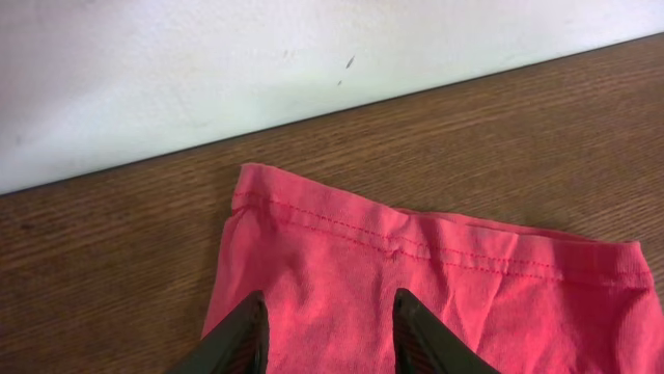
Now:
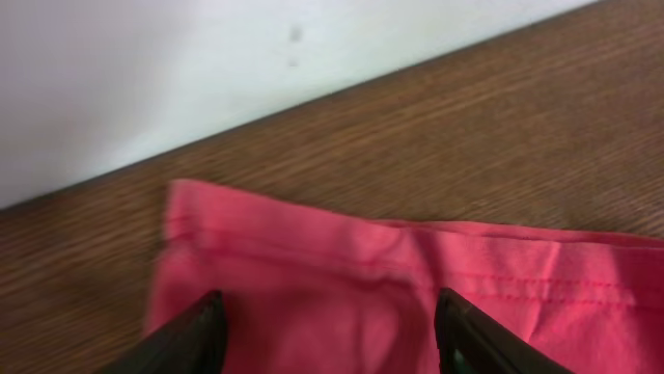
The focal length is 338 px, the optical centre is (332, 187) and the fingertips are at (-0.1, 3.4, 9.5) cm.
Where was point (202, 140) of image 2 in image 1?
[254, 133]
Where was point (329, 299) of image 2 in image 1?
[358, 261]
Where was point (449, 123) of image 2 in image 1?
[446, 139]
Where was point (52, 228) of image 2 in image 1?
[129, 193]
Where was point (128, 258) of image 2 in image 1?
[196, 221]
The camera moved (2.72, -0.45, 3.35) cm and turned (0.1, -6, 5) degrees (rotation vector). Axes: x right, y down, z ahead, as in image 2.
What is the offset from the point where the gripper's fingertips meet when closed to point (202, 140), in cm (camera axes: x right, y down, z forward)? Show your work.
In image 1: (254, 133)
Lens distortion: small
With the camera's turn undone = (254, 133) rotated by (-0.1, 6, -5) degrees = (286, 140)
Disparity in x = 286 - 202 = 84 px
Pixels from centre = 286 - 332 = -46 px
Depth = (focal length * move right - pixels from centre * move ahead) / disparity = (338 * 2.72 - (-46) * 3.35) / 84 = (919.36 - (-154.1)) / 84 = 1073.46 / 84 = 12.8 cm
Right of the camera = (x - centre x) * depth / focal length = (202 - 332) * 12.8 / 338 = -4.9 cm
Down from the camera = (y - centre y) * depth / focal length = (140 - 187) * 12.8 / 338 = -1.8 cm
From the fingertips = (right, down, depth) - fingertips = (-4.9, -1.8, 12.8) - (-0.1, 3.4, 9.5) = (-4.8, -5.2, 3.3) cm
If I closed now, would that point be between the fingertips? no
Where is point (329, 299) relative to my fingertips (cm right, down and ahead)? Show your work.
In image 1: (358, 261)
Lens distortion: small
With the camera's turn undone = (358, 261) rotated by (-0.1, 6, -5) degrees = (401, 259)
Disparity in x = 401 - 329 = 72 px
Pixels from centre = 401 - 332 = 69 px
Depth = (focal length * move right - pixels from centre * move ahead) / disparity = (338 * 2.72 - 69 * 3.35) / 72 = (919.36 - 231.15) / 72 = 688.21 / 72 = 9.6 cm
Right of the camera = (x - centre x) * depth / focal length = (329 - 332) * 9.6 / 338 = -0.1 cm
Down from the camera = (y - centre y) * depth / focal length = (299 - 187) * 9.6 / 338 = 3.2 cm
From the fingertips = (right, down, depth) - fingertips = (-0.1, 3.2, 9.6) - (-0.1, 3.4, 9.5) = (0.0, -0.2, 0.1) cm
If I closed now, would that point be between the fingertips? yes
